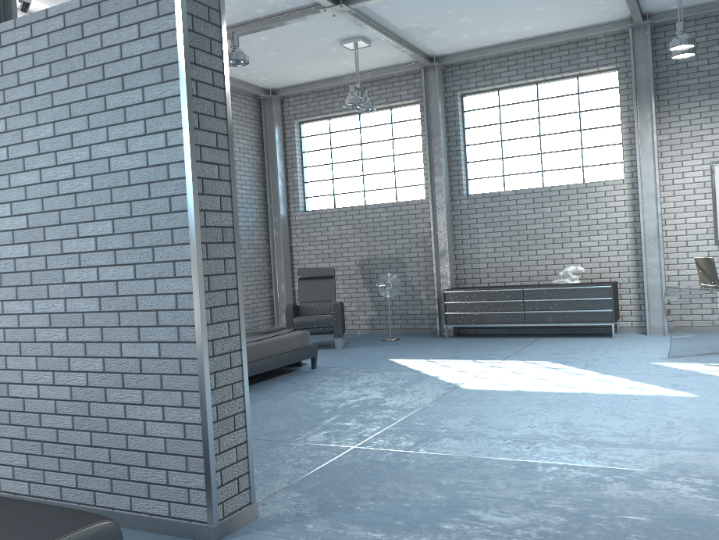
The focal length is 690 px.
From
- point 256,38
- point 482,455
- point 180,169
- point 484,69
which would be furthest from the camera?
point 484,69

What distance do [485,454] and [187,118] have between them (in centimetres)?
252

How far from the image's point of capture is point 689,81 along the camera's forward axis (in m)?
8.62

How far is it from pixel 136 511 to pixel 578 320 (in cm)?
683

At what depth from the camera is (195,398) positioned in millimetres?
3036

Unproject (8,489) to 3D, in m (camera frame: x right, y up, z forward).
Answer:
(-1.84, -1.15, 3.64)

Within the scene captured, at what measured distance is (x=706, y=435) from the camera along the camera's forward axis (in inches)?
164

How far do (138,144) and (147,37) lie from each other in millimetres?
471

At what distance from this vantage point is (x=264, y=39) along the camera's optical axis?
8.65m

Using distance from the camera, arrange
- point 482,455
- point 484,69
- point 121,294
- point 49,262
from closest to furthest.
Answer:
point 121,294
point 49,262
point 482,455
point 484,69

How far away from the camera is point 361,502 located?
3.39 meters

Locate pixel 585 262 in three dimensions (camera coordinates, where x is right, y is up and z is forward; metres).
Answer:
(3.03, 0.11, 9.29)

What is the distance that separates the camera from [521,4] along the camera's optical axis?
7962 millimetres

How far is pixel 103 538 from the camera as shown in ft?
8.01

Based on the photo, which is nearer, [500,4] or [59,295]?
[59,295]

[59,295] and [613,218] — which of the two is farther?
[613,218]

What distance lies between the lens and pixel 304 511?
332 centimetres

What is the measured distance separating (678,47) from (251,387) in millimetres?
5561

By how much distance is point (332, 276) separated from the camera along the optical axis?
994cm

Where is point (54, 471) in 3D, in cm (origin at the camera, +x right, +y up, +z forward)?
(-153, -101, 347)

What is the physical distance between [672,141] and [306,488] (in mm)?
7182

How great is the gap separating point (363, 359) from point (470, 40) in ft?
14.7
